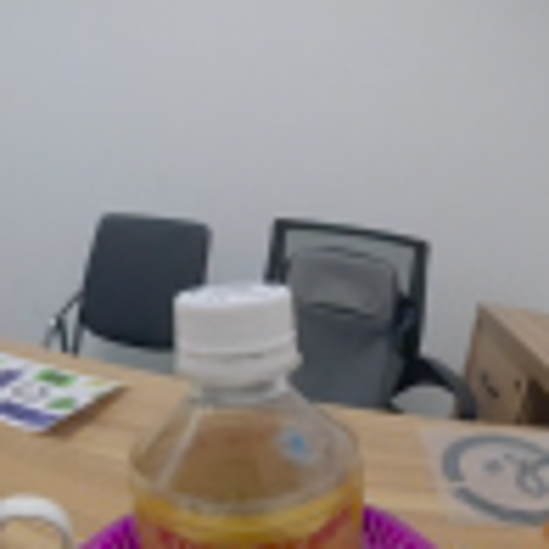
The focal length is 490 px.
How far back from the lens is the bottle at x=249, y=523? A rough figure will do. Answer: Maybe 9cm.
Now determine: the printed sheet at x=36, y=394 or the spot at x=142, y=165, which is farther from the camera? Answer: It would be the spot at x=142, y=165.
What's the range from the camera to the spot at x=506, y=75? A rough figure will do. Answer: Its depth is about 148cm.
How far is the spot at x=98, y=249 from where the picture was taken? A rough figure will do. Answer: The spot at x=98, y=249 sits about 141cm away.
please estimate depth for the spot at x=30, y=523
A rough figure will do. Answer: Depth: 28cm.
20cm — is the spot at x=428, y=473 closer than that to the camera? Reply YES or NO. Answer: NO
